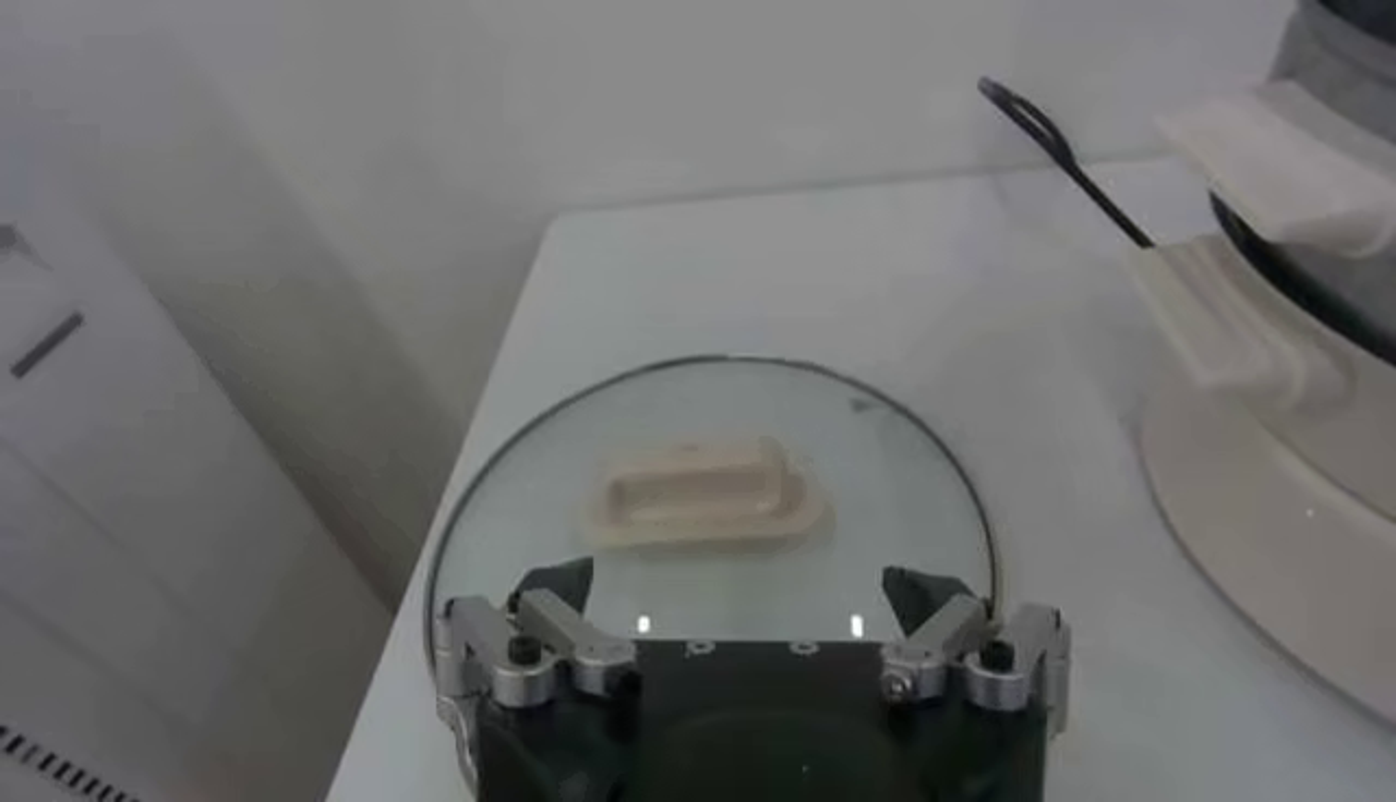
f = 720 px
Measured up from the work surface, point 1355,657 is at 33 mm.
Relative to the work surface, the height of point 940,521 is 0 mm.
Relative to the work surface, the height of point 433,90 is 113 mm.
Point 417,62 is 134 mm above the work surface.
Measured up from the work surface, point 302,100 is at 117 mm.
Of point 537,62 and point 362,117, point 537,62 is higher.
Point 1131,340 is 0 mm above the work surface.
